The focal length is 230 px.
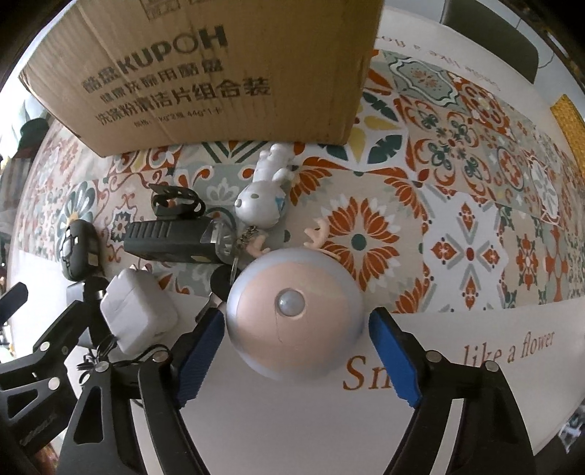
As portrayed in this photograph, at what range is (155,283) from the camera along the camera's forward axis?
0.12 m

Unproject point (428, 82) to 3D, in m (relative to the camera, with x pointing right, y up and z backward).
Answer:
(0.147, 0.187, -0.163)

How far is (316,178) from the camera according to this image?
0.468ft

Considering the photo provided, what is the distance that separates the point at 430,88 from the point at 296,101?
0.18 m

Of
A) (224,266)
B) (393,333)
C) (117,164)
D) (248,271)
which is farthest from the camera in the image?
(117,164)

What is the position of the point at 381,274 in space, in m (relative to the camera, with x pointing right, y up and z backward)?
(0.053, -0.014, -0.131)

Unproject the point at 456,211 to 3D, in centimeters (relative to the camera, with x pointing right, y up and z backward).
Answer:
(12.0, 3.0, -13.7)

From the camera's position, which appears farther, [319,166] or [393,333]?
[319,166]

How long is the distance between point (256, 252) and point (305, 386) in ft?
0.28

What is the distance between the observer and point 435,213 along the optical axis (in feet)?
0.45

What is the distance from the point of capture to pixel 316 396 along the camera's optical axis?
11.9cm

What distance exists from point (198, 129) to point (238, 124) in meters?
0.03

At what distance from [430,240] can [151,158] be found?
0.23 meters

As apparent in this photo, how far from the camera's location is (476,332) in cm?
12.1

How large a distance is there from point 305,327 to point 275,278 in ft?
0.09

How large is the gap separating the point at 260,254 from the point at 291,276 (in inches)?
1.17

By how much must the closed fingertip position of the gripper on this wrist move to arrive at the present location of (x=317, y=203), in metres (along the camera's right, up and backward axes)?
(0.012, 0.067, -0.011)

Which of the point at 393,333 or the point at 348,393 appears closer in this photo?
the point at 393,333

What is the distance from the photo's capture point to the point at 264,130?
12.9 cm

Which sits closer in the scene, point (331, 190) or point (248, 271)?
point (248, 271)

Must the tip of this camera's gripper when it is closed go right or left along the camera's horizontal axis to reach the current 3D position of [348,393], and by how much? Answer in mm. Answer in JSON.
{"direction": "right", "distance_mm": 32}

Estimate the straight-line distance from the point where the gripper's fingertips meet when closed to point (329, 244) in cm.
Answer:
4.5

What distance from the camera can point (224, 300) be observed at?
0.13 m

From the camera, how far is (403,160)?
0.474ft

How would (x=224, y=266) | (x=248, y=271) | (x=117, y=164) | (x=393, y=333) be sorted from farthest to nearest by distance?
1. (x=117, y=164)
2. (x=224, y=266)
3. (x=248, y=271)
4. (x=393, y=333)

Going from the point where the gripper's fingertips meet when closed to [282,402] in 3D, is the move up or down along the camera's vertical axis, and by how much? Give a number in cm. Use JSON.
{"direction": "down", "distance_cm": 5.8}

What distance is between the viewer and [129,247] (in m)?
0.11
